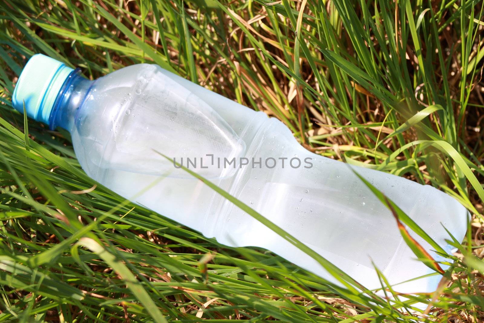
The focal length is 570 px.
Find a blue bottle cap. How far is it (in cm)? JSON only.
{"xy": [40, 87], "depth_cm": 26.6}
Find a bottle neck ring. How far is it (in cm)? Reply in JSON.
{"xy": [69, 100], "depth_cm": 27.5}
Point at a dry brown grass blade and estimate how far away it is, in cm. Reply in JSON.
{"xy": [413, 242], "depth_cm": 22.2}
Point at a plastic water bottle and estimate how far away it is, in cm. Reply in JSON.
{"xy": [239, 169], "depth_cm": 27.5}
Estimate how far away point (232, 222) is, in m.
0.280
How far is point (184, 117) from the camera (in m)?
0.279
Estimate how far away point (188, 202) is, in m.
0.280
